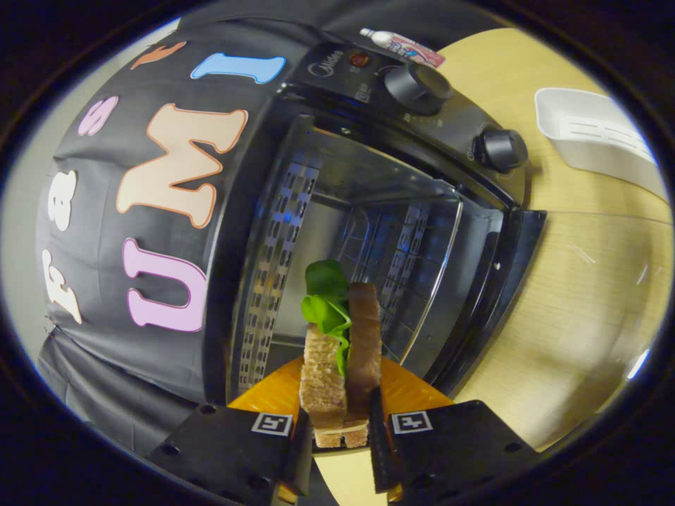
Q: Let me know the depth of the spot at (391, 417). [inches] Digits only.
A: 2.3
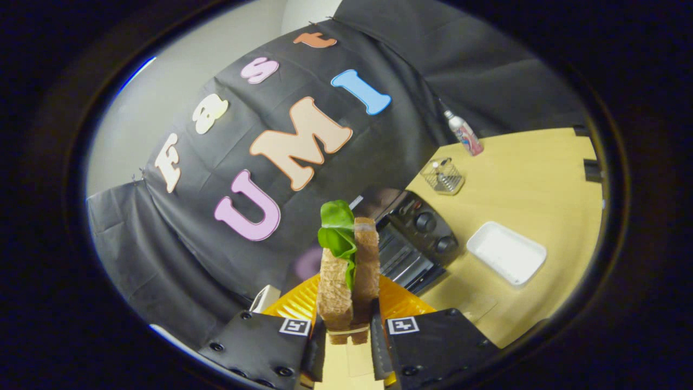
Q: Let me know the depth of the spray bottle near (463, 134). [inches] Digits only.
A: 17.9
